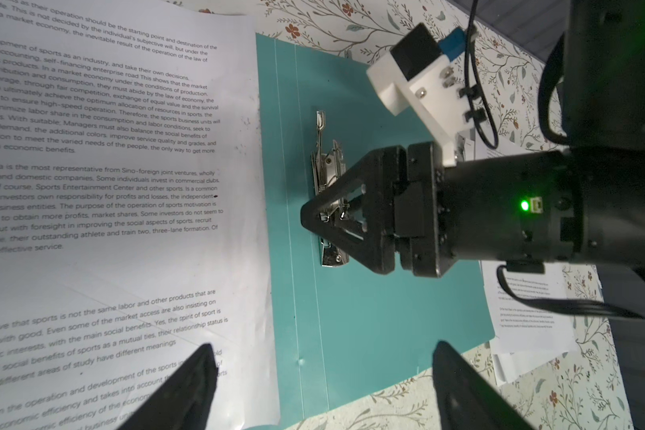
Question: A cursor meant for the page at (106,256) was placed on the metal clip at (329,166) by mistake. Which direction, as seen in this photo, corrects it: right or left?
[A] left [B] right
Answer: [A] left

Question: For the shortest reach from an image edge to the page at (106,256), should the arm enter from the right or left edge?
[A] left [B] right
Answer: [A] left

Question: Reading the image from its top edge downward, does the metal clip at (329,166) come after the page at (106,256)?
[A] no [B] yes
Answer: [A] no

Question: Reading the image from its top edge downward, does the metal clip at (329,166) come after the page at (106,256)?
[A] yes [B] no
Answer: [B] no

